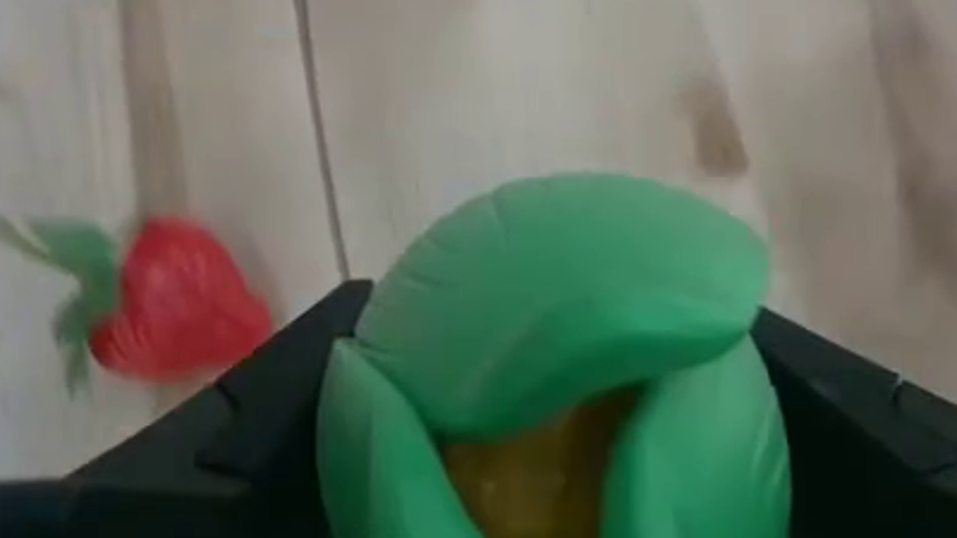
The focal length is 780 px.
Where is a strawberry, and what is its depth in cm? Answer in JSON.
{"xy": [163, 314], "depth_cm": 13.9}
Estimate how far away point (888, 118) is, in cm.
15.6
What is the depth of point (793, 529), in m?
0.076
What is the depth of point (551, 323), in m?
0.067
